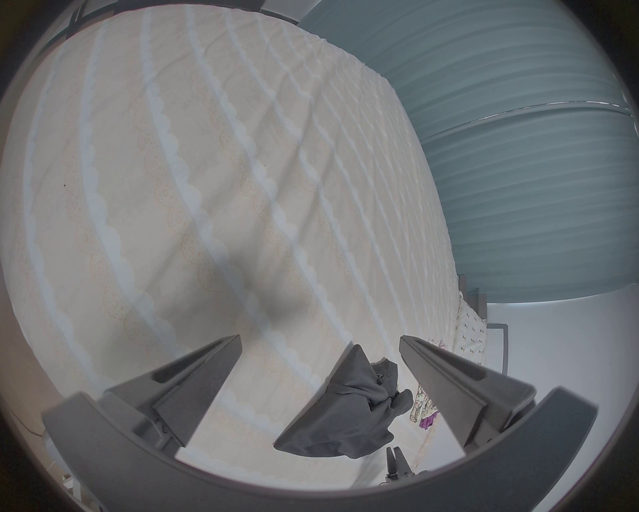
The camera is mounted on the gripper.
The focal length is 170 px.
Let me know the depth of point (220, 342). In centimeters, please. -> 7.8 cm
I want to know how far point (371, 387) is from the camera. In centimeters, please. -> 20.9 cm
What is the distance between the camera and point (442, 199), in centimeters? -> 119.0 cm
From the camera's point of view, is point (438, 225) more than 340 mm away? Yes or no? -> yes
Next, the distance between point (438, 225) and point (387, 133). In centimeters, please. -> 56.1 cm
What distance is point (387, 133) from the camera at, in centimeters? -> 45.1 cm
